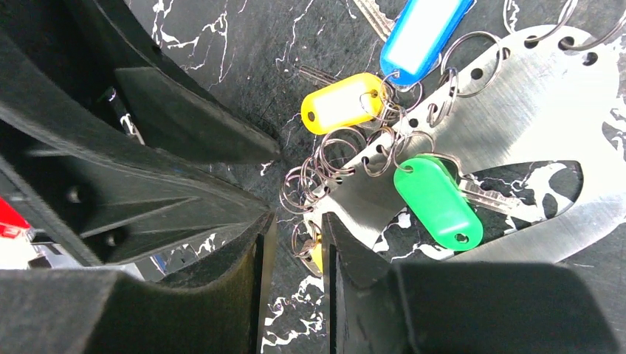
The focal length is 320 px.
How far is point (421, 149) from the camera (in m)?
0.14
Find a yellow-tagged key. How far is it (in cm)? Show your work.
Pixel: (342, 105)
Edge pixels: (336, 82), (350, 125)
Size in pixels = sqrt((350 - 336)^2 + (125 - 82)^2) = 45 px
Actual size: about 2.2 cm
Depth = focal length * actual size / size in pixels = 320 * 2.2 / 45 = 15.6 cm
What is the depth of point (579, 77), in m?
0.11
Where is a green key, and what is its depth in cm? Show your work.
Pixel: (427, 188)
Edge pixels: (406, 160), (472, 248)
Size in pixels = sqrt((472 - 406)^2 + (248 - 160)^2) = 110 px
Actual size: about 4.8 cm
Depth = focal length * actual size / size in pixels = 320 * 4.8 / 110 = 14.0 cm
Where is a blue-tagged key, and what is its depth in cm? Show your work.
Pixel: (429, 18)
Edge pixels: (398, 20), (442, 48)
Size in pixels = sqrt((442 - 398)^2 + (48 - 20)^2) = 52 px
Actual size: about 2.2 cm
Depth = focal length * actual size / size in pixels = 320 * 2.2 / 52 = 13.5 cm
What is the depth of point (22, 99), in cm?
9.2
